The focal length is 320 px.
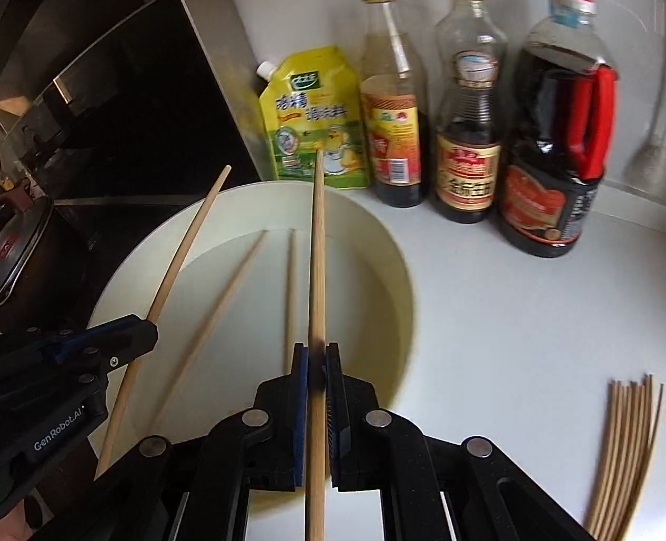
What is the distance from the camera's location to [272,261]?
308 mm

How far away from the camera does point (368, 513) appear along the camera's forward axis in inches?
7.14

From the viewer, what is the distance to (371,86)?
0.837ft

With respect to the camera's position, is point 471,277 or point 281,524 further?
point 471,277

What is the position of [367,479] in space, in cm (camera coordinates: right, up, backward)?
(0.9, -4.8, -6.3)

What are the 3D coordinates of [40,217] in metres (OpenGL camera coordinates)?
(-0.315, 0.061, -0.239)

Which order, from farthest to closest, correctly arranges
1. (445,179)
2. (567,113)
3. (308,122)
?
(308,122) > (445,179) > (567,113)

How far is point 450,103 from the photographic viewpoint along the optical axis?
239mm

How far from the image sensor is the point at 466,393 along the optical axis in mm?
223

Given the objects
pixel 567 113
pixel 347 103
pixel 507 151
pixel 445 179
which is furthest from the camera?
pixel 347 103

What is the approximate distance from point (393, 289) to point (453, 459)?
190 mm

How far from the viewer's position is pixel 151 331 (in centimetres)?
16.0

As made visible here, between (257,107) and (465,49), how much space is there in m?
0.25

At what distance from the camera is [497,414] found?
20.7 cm

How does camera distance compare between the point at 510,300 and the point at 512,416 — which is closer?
the point at 512,416

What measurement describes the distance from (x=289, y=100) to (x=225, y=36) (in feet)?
0.36

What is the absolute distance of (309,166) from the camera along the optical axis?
37.9cm

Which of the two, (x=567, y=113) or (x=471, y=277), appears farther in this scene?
(x=471, y=277)

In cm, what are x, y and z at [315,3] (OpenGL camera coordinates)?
(-1.2, 27.5, -24.9)

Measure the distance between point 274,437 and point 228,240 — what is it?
0.30m

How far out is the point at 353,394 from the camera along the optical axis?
0.09 m

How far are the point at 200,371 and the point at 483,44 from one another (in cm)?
35.0

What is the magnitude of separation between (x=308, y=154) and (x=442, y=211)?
17.0 centimetres
